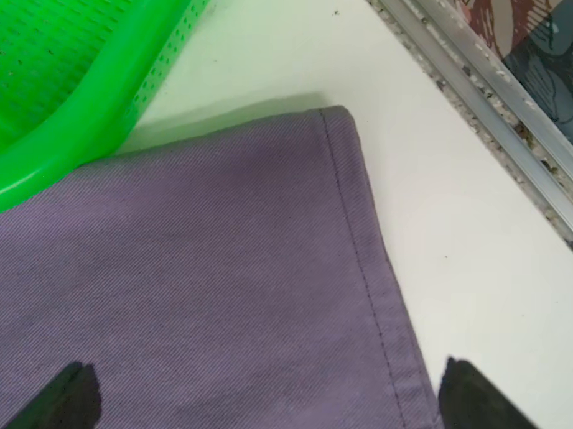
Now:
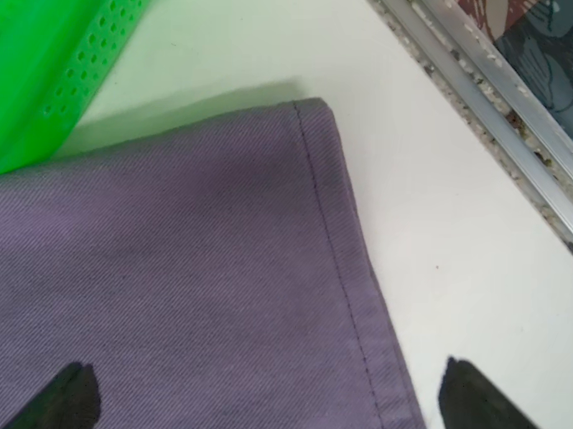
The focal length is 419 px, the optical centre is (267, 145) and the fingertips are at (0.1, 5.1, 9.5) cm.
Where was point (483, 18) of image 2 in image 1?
[491, 38]
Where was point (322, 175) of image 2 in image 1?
[344, 172]
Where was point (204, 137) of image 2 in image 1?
[243, 138]
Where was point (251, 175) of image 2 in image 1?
[282, 170]
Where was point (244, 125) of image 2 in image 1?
[277, 128]
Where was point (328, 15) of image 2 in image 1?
[350, 36]
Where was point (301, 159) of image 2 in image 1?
[326, 158]
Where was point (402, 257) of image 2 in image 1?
[413, 244]
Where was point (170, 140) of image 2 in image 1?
[214, 140]
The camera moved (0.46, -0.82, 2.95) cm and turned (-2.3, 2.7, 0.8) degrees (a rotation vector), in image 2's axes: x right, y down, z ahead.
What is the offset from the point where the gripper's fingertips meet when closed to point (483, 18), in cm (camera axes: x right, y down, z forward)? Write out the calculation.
Same point in image 1: (491, 38)
Lens distortion: small
With the camera's turn undone = (491, 38) rotated by (2.3, -2.7, -0.8) degrees = (467, 20)
Parallax in x = 467 - 483 = -16 px
Pixels from centre = 467 - 267 = 200 px
Depth = (focal length * move right - pixels from centre * move ahead) / parallax = (419 * 0.46 - 200 * 2.95) / (-16) = (192.74 - 590) / (-16) = -397.26 / (-16) = 24.8 cm
Right of the camera ~ 12.8 cm
Down from the camera ~ -7.0 cm
From the fingertips = (right, down, depth) - fingertips = (12.8, -7.0, 24.8) - (0.1, 5.1, 9.5) = (12.7, -12.1, 15.3) cm
Is that point where the fingertips would close? no
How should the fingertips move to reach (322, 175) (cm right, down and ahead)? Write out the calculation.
Same point in image 1: (344, 172)
Lens distortion: small
With the camera's turn undone = (344, 172) rotated by (2.3, -2.7, -0.8) degrees = (324, 154)
Parallax in y = 154 - 175 = -21 px
Pixels from centre = 154 - 145 = 9 px
Depth = (focal length * move down - pixels from centre * move ahead) / parallax = (419 * (-0.82) - 9 * 2.95) / (-21) = (-343.58 - 26.55) / (-21) = -370.13 / (-21) = 17.6 cm
Right of the camera = (x - centre x) * depth / focal length = (322 - 267) * 17.6 / 419 = 2.3 cm
Down from the camera = (y - centre y) * depth / focal length = (175 - 145) * 17.6 / 419 = 1.3 cm
From the fingertips = (right, down, depth) - fingertips = (2.3, 1.3, 17.6) - (0.1, 5.1, 9.5) = (2.2, -3.8, 8.1) cm
Is that point where the fingertips would close? no
